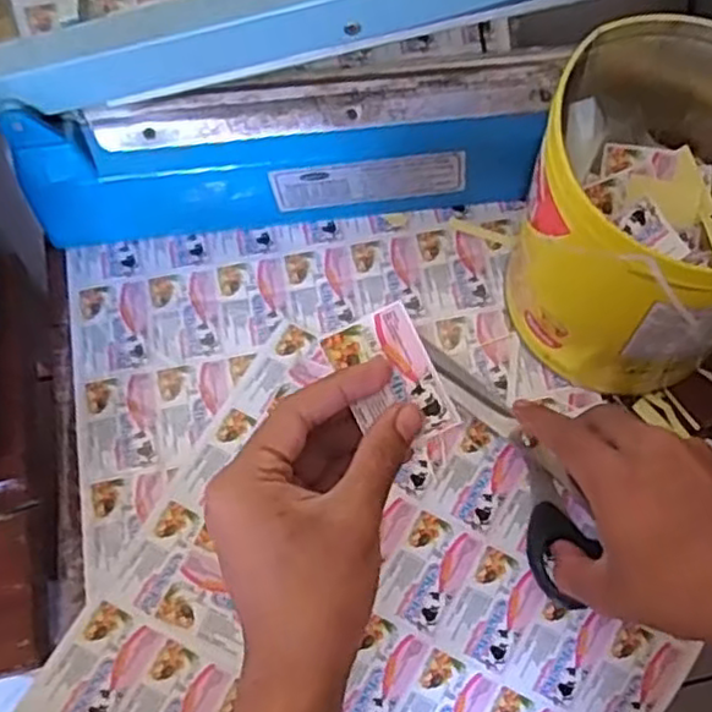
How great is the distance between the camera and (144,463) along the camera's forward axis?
1.635 feet

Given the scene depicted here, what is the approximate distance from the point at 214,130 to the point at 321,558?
0.290 metres

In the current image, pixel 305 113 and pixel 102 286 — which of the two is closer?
pixel 305 113

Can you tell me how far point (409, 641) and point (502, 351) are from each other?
190mm

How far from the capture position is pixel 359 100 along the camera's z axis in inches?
19.45

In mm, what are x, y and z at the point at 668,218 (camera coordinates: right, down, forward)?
(190, -82, 464)

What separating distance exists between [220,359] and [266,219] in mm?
105

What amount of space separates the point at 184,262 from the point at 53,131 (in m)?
0.108

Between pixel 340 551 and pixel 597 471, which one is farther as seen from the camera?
pixel 597 471

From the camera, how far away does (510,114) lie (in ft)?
1.625

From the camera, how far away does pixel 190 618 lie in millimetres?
453

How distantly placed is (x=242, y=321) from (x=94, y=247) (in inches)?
4.54

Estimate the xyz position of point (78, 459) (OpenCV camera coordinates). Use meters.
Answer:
(-0.165, 0.065, 0.504)

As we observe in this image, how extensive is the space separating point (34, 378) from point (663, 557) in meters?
0.423

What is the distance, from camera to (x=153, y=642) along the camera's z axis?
45.1 centimetres

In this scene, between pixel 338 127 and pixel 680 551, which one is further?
pixel 338 127

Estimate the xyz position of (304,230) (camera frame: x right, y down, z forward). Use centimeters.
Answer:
(-3.2, -8.3, 55.5)

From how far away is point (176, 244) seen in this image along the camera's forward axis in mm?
560

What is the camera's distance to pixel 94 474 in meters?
0.499

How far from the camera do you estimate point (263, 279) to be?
543 mm

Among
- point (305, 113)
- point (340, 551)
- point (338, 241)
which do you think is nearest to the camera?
point (340, 551)

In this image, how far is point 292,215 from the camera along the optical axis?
56.2 centimetres

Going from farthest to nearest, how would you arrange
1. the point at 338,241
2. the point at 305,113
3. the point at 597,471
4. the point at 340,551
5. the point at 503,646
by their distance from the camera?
the point at 338,241 → the point at 305,113 → the point at 503,646 → the point at 597,471 → the point at 340,551
